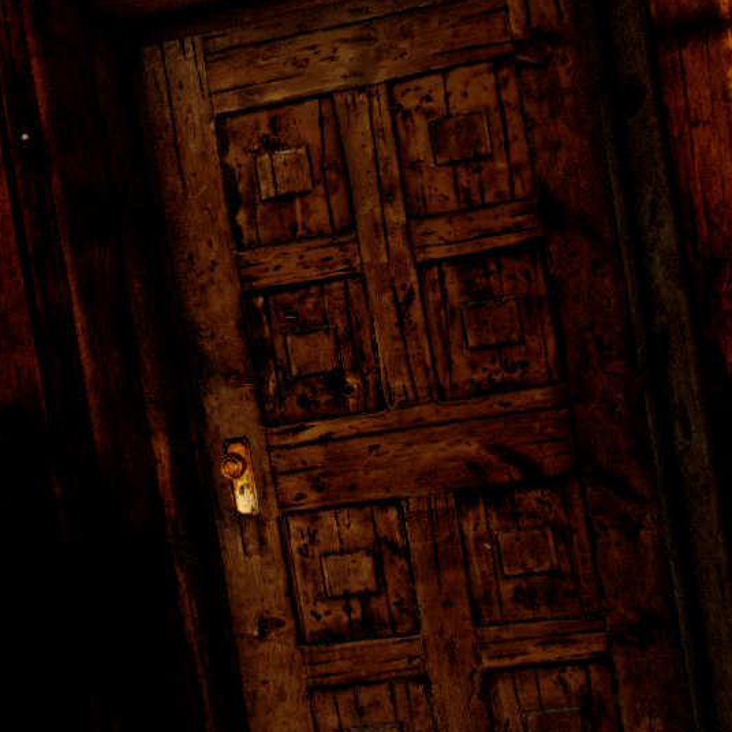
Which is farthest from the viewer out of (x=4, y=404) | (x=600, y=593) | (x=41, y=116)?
(x=600, y=593)

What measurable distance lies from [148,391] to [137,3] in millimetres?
772

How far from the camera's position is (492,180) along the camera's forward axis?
900 mm

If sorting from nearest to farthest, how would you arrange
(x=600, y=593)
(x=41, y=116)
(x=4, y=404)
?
(x=41, y=116)
(x=4, y=404)
(x=600, y=593)

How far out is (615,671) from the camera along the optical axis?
0.96m

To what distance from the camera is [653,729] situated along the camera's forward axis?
0.96 metres

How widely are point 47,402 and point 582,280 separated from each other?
1.09 m

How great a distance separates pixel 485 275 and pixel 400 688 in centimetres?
92

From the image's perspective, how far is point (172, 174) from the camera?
94 cm

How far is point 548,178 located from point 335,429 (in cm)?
69

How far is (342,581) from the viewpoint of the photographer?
0.98 meters

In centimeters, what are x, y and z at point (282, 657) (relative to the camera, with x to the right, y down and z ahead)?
(-19, 65, 100)

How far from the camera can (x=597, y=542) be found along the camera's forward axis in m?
0.94

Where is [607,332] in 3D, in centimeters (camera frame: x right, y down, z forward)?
(50, -7, 91)

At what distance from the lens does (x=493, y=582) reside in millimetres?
960

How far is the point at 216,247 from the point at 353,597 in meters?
0.82

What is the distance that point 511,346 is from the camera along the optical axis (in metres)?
0.92

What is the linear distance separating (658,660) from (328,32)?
1.50 m

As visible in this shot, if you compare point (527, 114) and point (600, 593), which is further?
point (600, 593)

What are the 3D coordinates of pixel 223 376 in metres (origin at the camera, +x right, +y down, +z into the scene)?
(-0.32, 0.02, 0.97)

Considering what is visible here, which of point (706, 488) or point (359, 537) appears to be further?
point (359, 537)

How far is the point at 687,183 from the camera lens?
0.72 metres
